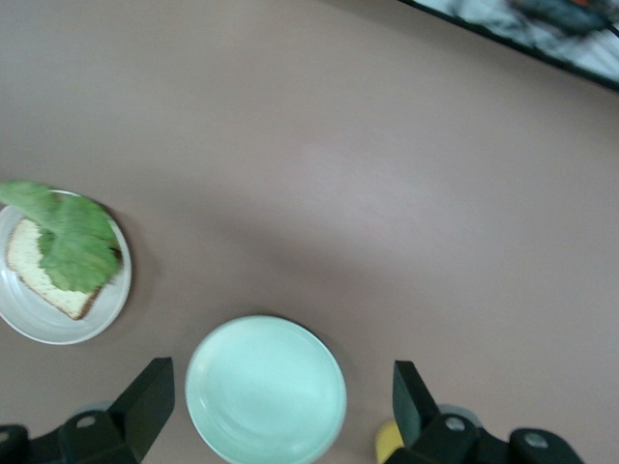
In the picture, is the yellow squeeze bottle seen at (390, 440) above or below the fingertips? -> below
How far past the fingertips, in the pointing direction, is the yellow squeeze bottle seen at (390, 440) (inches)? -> 10.6
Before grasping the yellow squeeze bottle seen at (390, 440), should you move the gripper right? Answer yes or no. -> yes
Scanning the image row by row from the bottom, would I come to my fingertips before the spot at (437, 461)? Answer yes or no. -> no
